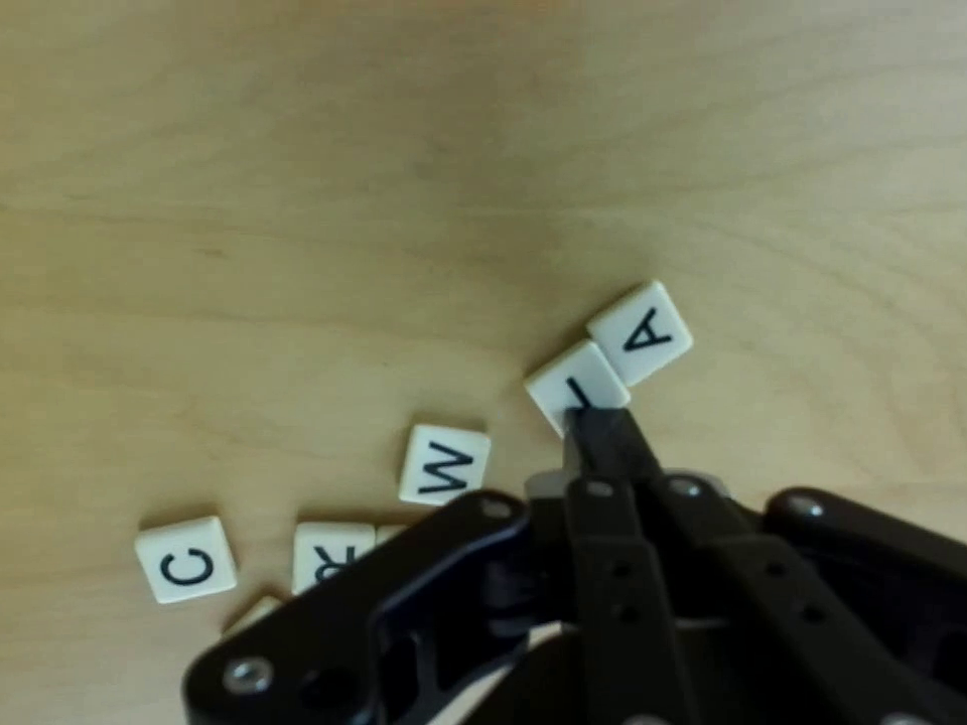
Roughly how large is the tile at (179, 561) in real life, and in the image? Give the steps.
Physical size ~ 1.9 cm
Endpoints: (144, 569), (229, 550)
Size in the image = sqrt((229 - 144)**2 + (569 - 550)**2) = 87 px
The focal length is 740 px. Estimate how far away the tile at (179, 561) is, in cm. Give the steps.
Distance from the camera = focal length * physical size / size in the image = 740 * 1.9 / 87 = 16.2 cm
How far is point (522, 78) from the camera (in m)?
0.142
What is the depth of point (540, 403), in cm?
16.7
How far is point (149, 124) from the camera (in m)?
0.135
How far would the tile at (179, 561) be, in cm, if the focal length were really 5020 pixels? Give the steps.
Distance from the camera = focal length * physical size / size in the image = 5020 * 1.9 / 87 = 109.6 cm
